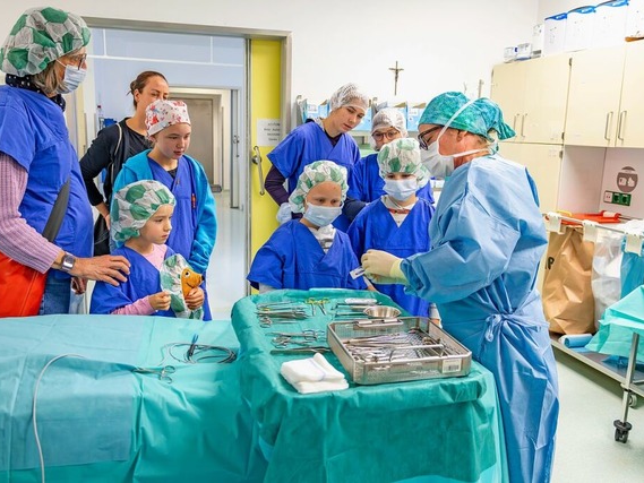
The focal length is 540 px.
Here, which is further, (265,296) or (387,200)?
(387,200)

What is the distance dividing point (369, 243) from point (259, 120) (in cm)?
206

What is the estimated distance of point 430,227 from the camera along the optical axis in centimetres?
165

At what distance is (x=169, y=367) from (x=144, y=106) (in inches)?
68.0

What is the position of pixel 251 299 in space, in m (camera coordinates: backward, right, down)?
(-1.69, -0.22, 0.18)

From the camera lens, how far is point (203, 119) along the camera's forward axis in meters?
11.5

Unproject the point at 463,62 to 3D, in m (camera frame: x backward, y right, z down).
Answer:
(-4.44, 1.16, -1.46)

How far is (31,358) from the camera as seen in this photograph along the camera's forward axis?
1334mm

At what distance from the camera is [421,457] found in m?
1.19

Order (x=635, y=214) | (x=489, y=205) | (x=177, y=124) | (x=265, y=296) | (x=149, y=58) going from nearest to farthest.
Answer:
(x=489, y=205) < (x=265, y=296) < (x=177, y=124) < (x=635, y=214) < (x=149, y=58)

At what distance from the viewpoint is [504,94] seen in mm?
4442

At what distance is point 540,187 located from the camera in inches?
165

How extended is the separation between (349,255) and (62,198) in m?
1.12

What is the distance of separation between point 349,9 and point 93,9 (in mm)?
1807

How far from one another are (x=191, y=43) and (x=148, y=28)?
4434 millimetres

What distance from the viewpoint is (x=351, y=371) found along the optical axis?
114cm

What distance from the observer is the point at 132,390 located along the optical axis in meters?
1.28

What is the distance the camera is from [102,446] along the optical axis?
3.99 feet

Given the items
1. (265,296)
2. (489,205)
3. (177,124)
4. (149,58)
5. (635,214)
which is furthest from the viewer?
(149,58)

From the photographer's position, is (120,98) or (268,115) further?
(120,98)

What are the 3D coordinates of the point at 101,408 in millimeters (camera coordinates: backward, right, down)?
(-1231, -505, 383)

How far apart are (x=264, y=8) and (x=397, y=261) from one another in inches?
113
